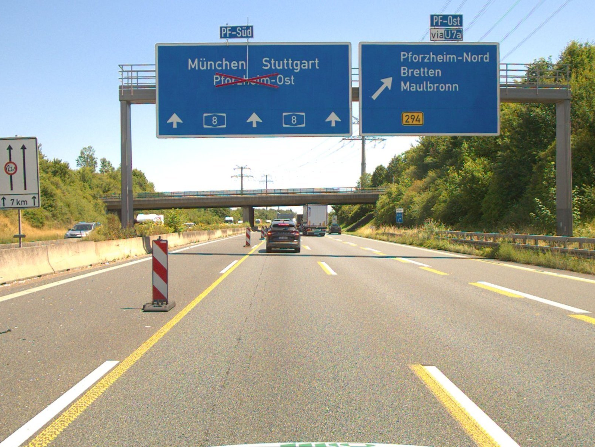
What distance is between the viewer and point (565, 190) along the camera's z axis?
29.5 meters

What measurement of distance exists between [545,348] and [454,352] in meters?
1.25

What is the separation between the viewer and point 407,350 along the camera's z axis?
24.0 feet

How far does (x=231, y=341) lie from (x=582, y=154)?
34684 mm

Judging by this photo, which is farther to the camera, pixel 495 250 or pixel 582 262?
pixel 495 250

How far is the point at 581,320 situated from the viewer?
32.8 ft

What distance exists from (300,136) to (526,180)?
68.8 ft

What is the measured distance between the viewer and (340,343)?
7771 millimetres

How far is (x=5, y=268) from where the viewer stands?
48.3 feet

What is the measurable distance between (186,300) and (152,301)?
3.40 feet

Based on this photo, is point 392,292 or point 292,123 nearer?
point 392,292

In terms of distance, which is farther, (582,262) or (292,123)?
(292,123)

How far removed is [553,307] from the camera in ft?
37.4

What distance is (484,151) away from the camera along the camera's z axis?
55.7 m

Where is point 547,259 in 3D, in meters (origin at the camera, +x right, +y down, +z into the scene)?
(10.04, 1.37, 24.09)

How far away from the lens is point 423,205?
63.3 metres

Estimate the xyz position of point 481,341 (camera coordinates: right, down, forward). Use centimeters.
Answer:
(247, 151, 805)

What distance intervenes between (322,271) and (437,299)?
7.03m

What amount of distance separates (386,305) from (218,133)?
1860 cm

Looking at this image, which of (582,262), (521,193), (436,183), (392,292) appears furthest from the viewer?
(436,183)

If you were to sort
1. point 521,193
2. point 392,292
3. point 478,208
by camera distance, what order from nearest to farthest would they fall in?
1. point 392,292
2. point 521,193
3. point 478,208

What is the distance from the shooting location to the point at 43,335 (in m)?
8.26

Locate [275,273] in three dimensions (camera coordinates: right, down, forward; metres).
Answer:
(-0.68, 1.47, 18.34)
